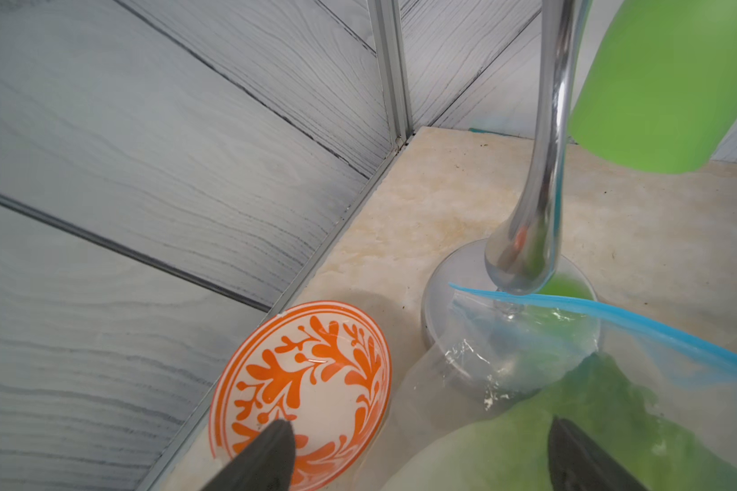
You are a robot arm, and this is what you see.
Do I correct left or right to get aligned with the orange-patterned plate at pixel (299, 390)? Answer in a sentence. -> Relative to the end effector, the orange-patterned plate at pixel (299, 390) falls on the left.
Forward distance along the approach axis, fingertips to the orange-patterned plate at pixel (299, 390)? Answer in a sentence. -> Counting only the direction the gripper points, the orange-patterned plate at pixel (299, 390) is ahead of the jaw tips by 0.095 meters.
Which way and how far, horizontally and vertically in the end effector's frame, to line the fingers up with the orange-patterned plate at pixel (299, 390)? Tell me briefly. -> Move the gripper 0.084 meters left and 0.091 meters down.
